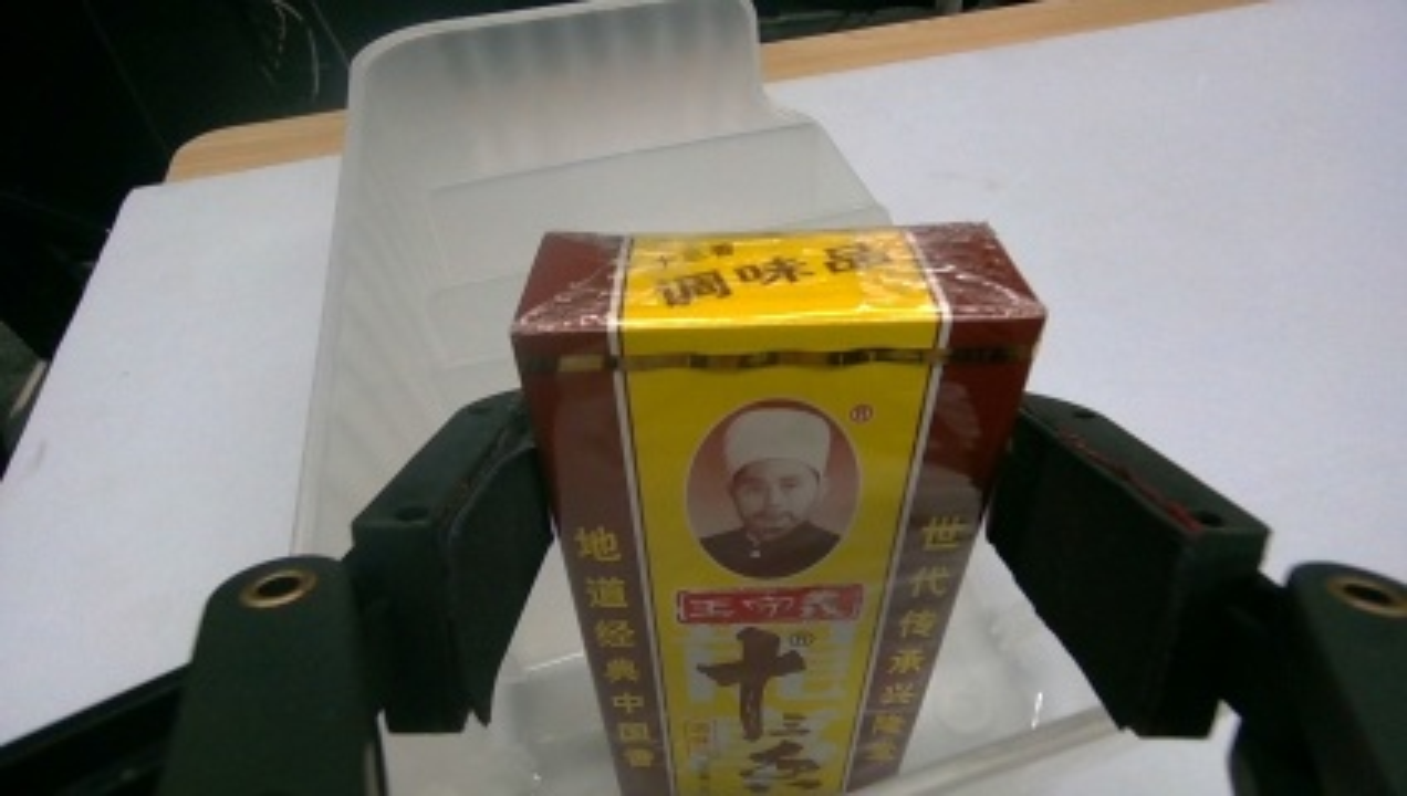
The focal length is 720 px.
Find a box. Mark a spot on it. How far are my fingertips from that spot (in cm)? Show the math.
Where the fingertips would meet: at (765, 446), depth ≈ 11.4 cm
Box: at (774, 373), depth ≈ 7.5 cm
Ahead = object depth - fingertip depth = 7.5 - 11.4 = -3.9 cm
Right of the fingertips ≈ -0.2 cm
Down from the fingertips ≈ -1.0 cm
Straight-line distance = √(ahead² + right² + down²) = √((-3.9)² + (-0.2)² + (-1.0)²) = 4.0 cm
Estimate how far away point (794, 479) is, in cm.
8.4
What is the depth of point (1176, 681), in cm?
6.8
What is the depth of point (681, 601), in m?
0.094
